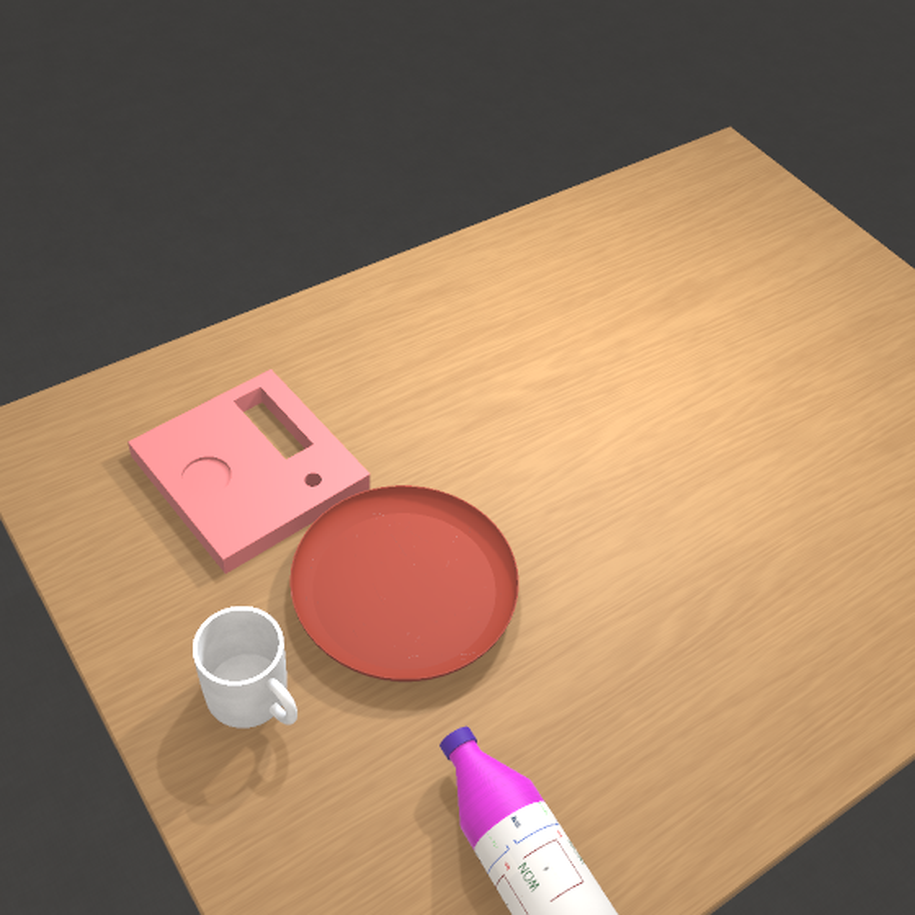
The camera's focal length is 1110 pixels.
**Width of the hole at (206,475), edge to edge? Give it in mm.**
50 mm

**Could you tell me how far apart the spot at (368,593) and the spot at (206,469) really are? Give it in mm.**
217 mm

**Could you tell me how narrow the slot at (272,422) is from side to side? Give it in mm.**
35 mm

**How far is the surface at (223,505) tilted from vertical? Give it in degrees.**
90 deg

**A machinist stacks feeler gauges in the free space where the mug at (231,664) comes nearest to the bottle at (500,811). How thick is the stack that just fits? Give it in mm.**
124 mm

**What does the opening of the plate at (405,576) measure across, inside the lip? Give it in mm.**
217 mm

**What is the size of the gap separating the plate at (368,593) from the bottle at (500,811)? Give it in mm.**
61 mm

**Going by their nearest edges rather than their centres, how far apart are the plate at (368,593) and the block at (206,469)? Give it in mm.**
11 mm

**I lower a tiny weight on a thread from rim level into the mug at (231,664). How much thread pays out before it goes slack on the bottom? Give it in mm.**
76 mm

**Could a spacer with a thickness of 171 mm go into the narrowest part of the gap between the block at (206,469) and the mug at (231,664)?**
No

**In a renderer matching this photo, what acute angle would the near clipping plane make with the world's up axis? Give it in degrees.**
51 deg

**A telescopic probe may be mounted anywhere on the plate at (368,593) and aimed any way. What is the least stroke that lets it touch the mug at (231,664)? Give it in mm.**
32 mm

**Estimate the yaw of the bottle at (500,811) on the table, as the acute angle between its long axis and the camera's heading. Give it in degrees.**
36 deg

